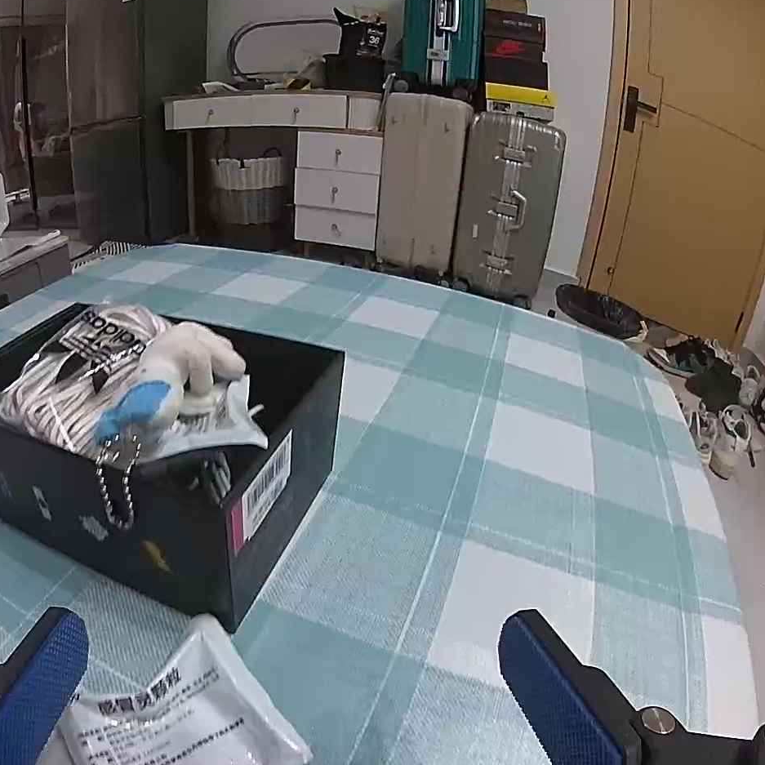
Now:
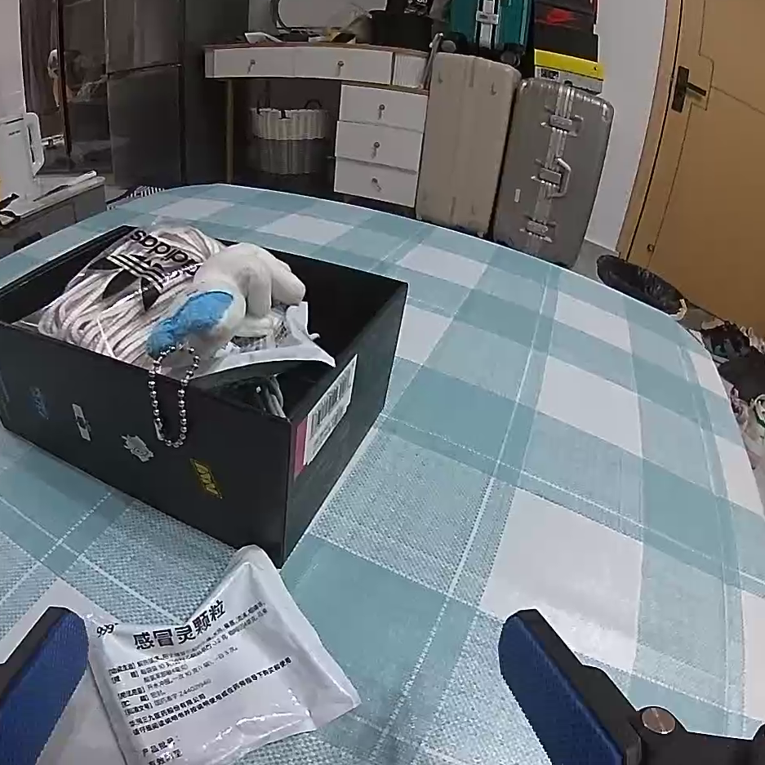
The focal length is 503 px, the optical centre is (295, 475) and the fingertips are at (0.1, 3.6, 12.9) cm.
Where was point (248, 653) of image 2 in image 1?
[205, 716]
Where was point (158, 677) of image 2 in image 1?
[123, 740]
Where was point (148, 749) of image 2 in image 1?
out of view
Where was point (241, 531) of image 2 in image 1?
[194, 601]
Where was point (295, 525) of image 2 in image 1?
[243, 594]
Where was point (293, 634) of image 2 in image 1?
[245, 697]
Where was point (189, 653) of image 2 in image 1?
[149, 717]
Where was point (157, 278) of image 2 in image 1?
[106, 360]
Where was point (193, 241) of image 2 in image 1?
[140, 319]
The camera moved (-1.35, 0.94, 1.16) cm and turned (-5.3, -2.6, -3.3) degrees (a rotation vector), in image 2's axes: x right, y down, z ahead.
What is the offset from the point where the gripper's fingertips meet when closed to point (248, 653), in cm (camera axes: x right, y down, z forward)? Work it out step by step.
Same point in image 1: (205, 716)
Lens distortion: too large to triangulate
Depth by eye ≈ 15.8 cm
Right of the camera ≈ -1.5 cm
Down from the camera ≈ 5.9 cm
From the fingertips = (right, down, depth) - fingertips = (-1.5, 5.9, 15.8) - (0.1, 3.6, 12.9) = (-1.6, 2.3, 2.9) cm
Between the fingers? no
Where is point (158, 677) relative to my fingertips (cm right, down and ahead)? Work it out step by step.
Same point in image 1: (123, 740)
Lens distortion: too large to triangulate
Depth by eye ≈ 14.7 cm
Right of the camera ≈ -4.3 cm
Down from the camera ≈ 6.4 cm
From the fingertips = (right, down, depth) - fingertips = (-4.3, 6.4, 14.7) - (0.1, 3.6, 12.9) = (-4.4, 2.8, 1.8) cm
Between the fingers? no
